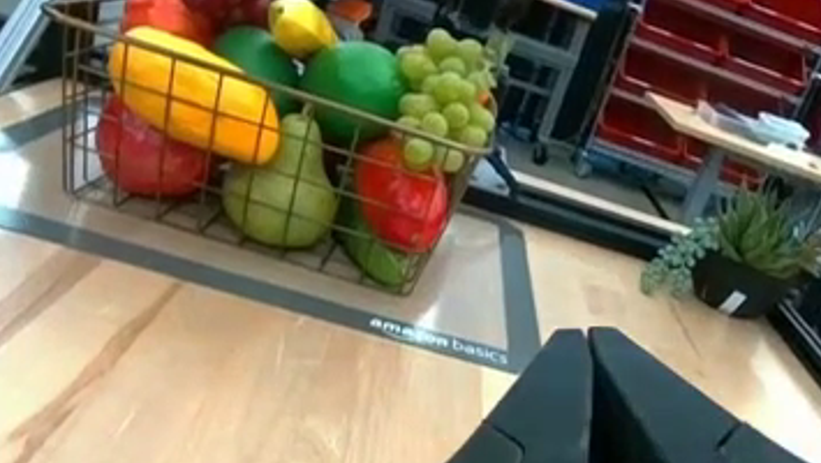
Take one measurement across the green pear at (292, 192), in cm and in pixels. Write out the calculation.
True size ≈ 6.2 cm
Edge pixels: (267, 165), (328, 231)
Apparent size = √((328 − 267)² + (231 − 165)²) = 90 px
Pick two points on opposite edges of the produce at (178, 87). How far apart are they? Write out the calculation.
True size ≈ 11.1 cm
Edge pixels: (112, 51), (278, 142)
Apparent size = √((278 − 112)² + (142 − 51)²) = 189 px
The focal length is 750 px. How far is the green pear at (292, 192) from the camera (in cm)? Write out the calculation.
Distance = focal length × true size ÷ apparent size = 750 × 6.2 ÷ 90 = 51.7 cm
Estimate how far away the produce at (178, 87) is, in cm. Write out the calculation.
Distance = focal length × true size ÷ apparent size = 750 × 11.1 ÷ 189 = 44.0 cm
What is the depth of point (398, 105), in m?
0.503
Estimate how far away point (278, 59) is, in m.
0.515
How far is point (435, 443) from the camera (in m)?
0.386
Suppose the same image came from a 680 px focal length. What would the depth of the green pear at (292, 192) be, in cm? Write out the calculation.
Distance = focal length × true size ÷ apparent size = 680 × 6.2 ÷ 90 = 46.8 cm
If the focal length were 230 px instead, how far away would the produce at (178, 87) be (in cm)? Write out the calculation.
Distance = focal length × true size ÷ apparent size = 230 × 11.1 ÷ 189 = 13.5 cm
